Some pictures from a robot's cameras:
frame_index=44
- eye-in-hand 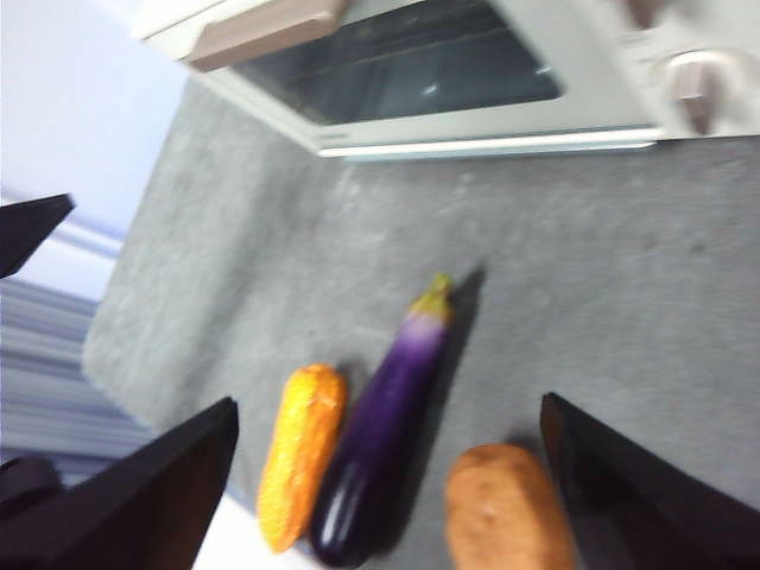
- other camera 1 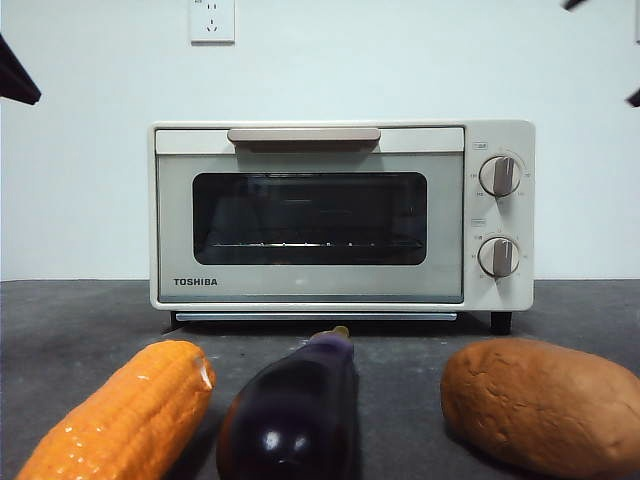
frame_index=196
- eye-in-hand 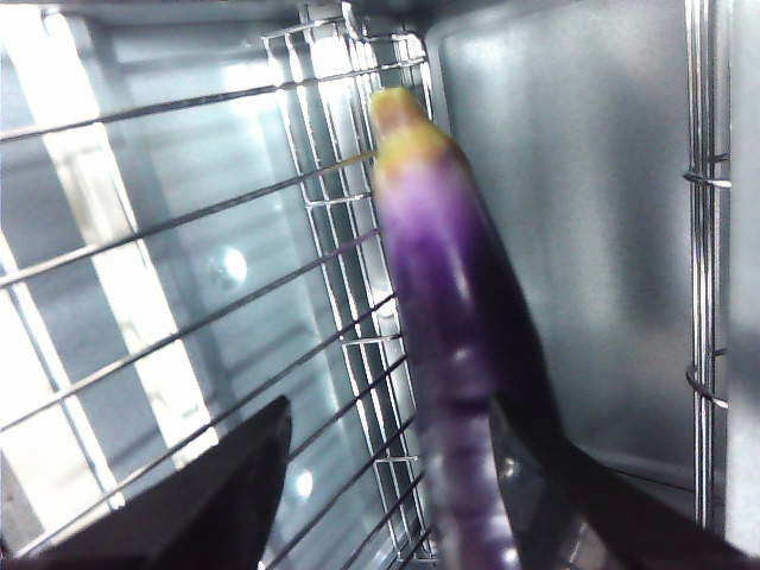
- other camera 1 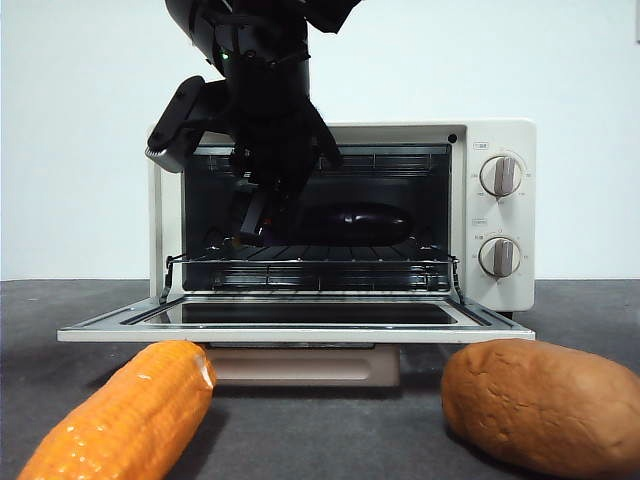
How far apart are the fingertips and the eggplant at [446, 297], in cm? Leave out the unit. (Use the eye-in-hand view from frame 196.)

3.0

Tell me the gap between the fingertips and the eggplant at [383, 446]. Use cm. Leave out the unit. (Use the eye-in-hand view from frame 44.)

22.4

